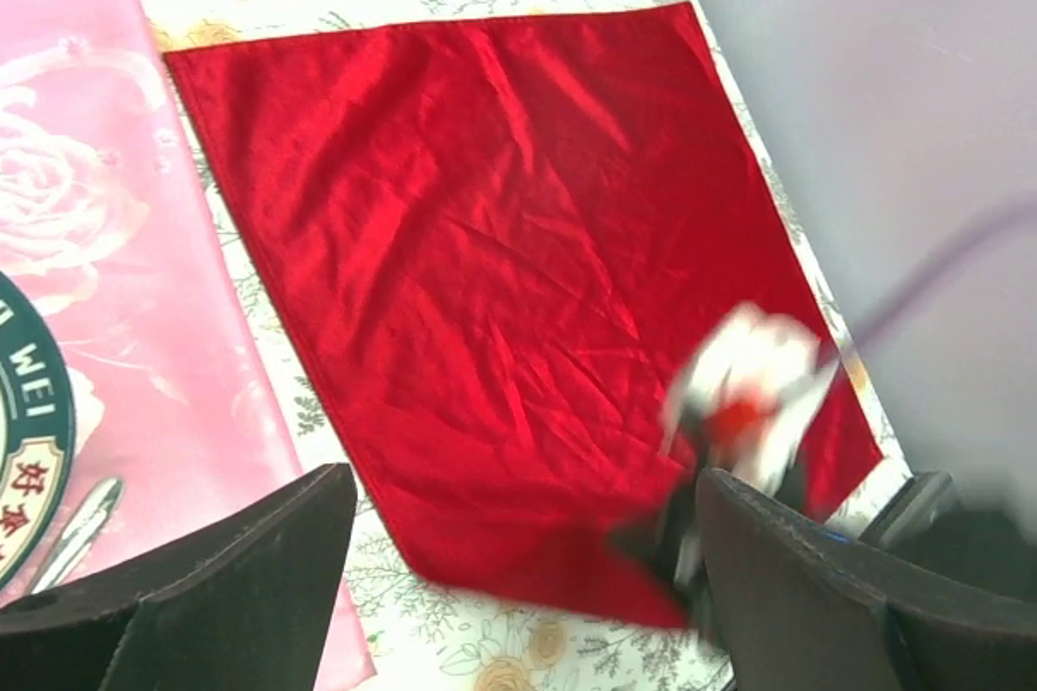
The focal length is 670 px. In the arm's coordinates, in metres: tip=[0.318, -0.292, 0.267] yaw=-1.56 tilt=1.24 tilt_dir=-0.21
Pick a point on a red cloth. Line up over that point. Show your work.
Red cloth: at (498, 216)
Going straight down, the gripper lands at: (270, 549)
Offset right in the image ~ 0.124 m
Offset up in the image ~ 0.232 m
Image right, in the arm's axes = (cos(yaw), sin(yaw)) = (cos(-1.56), sin(-1.56)) = (0.011, -1.000)
Image up, in the arm's axes = (-sin(yaw), cos(yaw)) = (1.000, 0.011)
Move = offset right * image right + offset up * image up = 0.124 * (0.011, -1.000) + 0.232 * (1.000, 0.011) = (0.233, -0.121) m
New position = tip + move = (0.318, -0.292) + (0.233, -0.121) = (0.551, -0.413) m
Length of the move = sqrt(0.233**2 + (-0.121)**2) = 0.263 m
Lined up already (within 0.02 m)? 0.263 >= 0.02, so no
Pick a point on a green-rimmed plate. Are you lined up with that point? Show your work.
Green-rimmed plate: at (35, 402)
Going straight down, the gripper lands at: (270, 549)
Offset right in the image ~ -0.110 m
Offset up in the image ~ 0.056 m
Image right, in the arm's axes = (cos(yaw), sin(yaw)) = (cos(-1.56), sin(-1.56)) = (0.011, -1.000)
Image up, in the arm's axes = (-sin(yaw), cos(yaw)) = (1.000, 0.011)
Move = offset right * image right + offset up * image up = -0.110 * (0.011, -1.000) + 0.056 * (1.000, 0.011) = (0.055, 0.111) m
New position = tip + move = (0.318, -0.292) + (0.055, 0.111) = (0.373, -0.181) m
Length of the move = sqrt(0.055**2 + 0.111**2) = 0.124 m
Lined up (within 0.02 m)? 0.124 >= 0.02, so no
